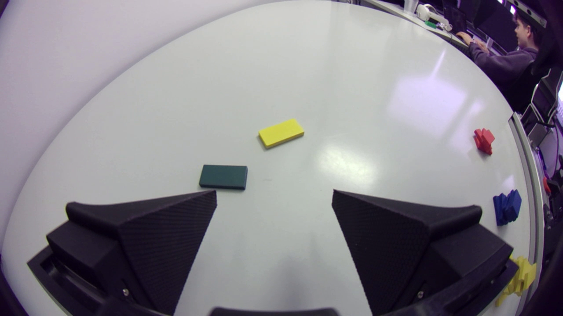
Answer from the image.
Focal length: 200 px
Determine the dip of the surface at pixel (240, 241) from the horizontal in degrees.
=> 0 deg.
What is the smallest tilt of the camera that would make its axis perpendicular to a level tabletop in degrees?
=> 34 deg.
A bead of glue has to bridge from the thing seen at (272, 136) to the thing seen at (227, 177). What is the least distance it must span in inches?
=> 1 in.
